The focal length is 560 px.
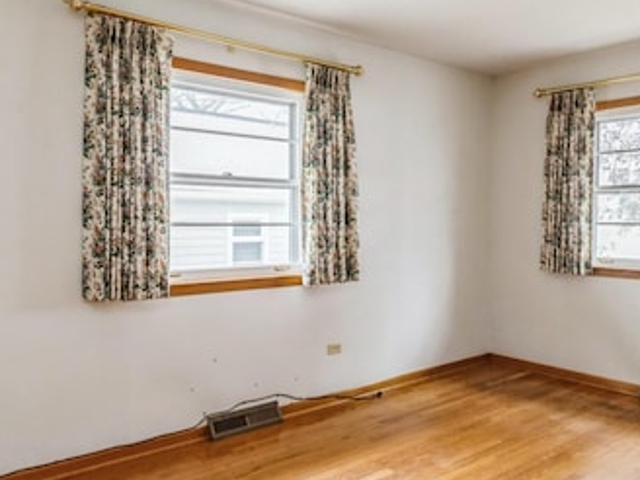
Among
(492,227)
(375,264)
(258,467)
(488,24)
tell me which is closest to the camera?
(258,467)

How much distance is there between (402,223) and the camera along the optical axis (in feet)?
15.1

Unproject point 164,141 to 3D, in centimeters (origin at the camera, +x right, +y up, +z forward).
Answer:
(-88, 58, 327)

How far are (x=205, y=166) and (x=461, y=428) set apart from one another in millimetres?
2334

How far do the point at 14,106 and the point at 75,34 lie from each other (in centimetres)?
50

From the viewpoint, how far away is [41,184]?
2.98 metres

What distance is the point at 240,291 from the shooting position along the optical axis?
3691mm

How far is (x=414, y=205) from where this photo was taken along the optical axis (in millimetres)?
4673

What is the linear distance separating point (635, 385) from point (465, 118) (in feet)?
8.51

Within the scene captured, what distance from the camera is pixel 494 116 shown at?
16.9 feet

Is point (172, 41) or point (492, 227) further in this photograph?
point (492, 227)

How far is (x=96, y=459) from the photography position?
3193 mm

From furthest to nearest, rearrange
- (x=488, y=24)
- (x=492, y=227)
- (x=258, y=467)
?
(x=492, y=227), (x=488, y=24), (x=258, y=467)

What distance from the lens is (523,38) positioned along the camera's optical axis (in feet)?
13.2

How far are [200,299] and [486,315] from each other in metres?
2.94

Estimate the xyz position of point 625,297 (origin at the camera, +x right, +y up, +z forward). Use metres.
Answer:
(2.39, -0.44, 4.29)

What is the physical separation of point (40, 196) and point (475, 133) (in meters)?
3.65

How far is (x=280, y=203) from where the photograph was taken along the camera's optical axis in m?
3.96

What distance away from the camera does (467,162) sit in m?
5.06

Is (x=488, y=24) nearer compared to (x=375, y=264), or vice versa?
(x=488, y=24)

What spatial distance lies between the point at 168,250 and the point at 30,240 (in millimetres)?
700

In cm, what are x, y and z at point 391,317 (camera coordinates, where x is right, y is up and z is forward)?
(59, -61, 455)
